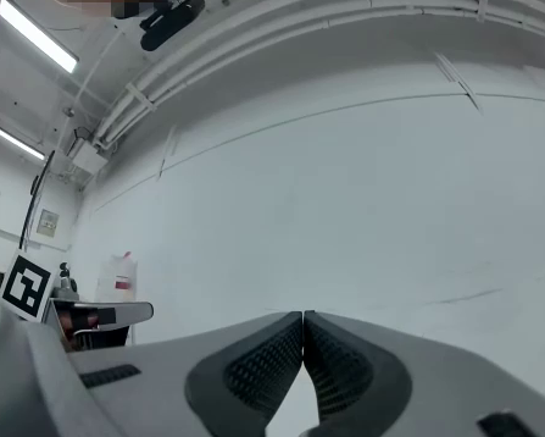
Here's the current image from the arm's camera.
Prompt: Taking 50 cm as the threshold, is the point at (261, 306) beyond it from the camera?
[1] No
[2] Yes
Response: 2

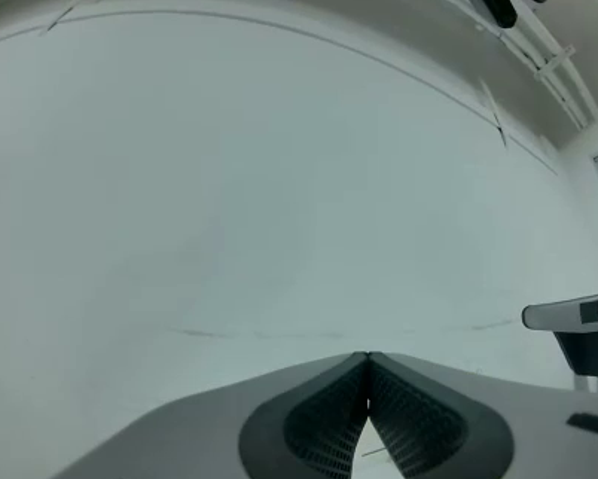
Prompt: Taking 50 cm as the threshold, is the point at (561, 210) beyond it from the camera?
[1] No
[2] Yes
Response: 2

